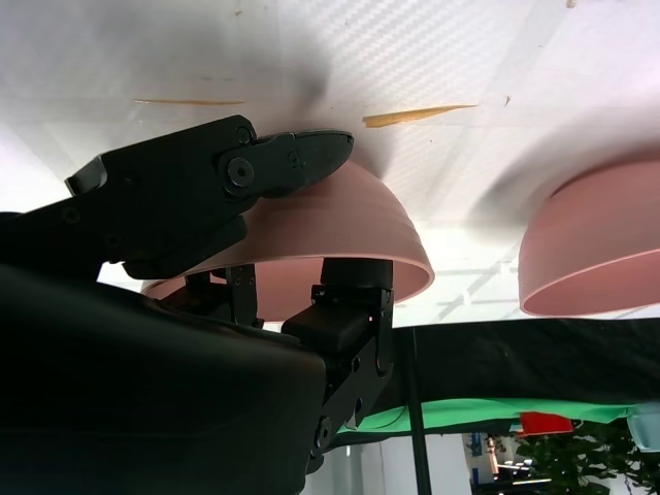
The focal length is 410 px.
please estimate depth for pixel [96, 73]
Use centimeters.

about 13 centimeters

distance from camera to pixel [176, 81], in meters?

about 0.14 meters

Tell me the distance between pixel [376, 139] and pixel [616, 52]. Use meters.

about 0.09 meters

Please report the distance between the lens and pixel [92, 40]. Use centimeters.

about 12 centimeters

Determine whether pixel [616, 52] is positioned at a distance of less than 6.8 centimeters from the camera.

no

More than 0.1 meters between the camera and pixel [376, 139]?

yes

